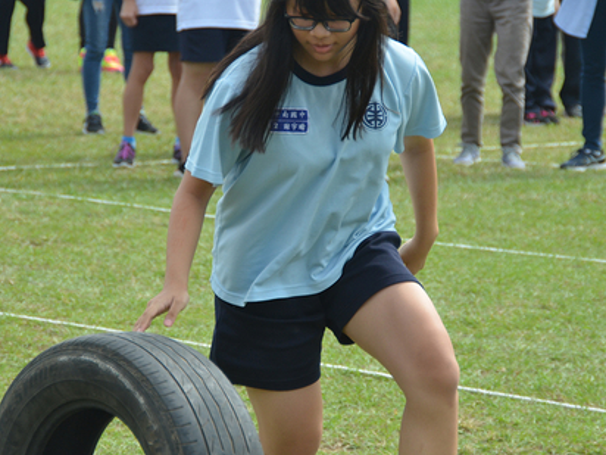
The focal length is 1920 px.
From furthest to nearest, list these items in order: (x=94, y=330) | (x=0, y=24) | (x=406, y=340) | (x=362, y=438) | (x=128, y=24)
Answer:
(x=0, y=24), (x=128, y=24), (x=94, y=330), (x=362, y=438), (x=406, y=340)

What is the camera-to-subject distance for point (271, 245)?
498 cm

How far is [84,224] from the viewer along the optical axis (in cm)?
1124

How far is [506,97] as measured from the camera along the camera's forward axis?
14743 mm

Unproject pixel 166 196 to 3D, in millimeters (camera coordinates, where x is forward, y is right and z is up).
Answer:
(12521, -887, 201)

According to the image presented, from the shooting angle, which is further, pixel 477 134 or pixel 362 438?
pixel 477 134

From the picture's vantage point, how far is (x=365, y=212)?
512 centimetres

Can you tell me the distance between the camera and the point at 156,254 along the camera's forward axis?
10.3 m

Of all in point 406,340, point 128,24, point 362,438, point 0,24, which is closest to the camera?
point 406,340

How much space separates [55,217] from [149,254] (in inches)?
53.7

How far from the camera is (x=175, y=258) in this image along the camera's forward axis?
15.3 ft

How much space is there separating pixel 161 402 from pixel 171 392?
0.13ft

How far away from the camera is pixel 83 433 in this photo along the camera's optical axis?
16.6ft

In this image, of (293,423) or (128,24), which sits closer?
(293,423)

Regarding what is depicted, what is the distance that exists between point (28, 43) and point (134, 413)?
18137 mm

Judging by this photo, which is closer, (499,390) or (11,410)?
(11,410)

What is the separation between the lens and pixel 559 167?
14673mm

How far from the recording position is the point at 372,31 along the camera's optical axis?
491cm

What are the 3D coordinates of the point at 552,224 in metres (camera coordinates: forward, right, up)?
(11.81, 1.53, 0.02)

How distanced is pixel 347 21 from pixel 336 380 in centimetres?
296

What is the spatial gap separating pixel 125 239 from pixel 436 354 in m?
6.27

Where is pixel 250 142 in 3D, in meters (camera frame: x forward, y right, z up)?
(4.76, -0.13, 0.21)

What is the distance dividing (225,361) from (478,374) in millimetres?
2681
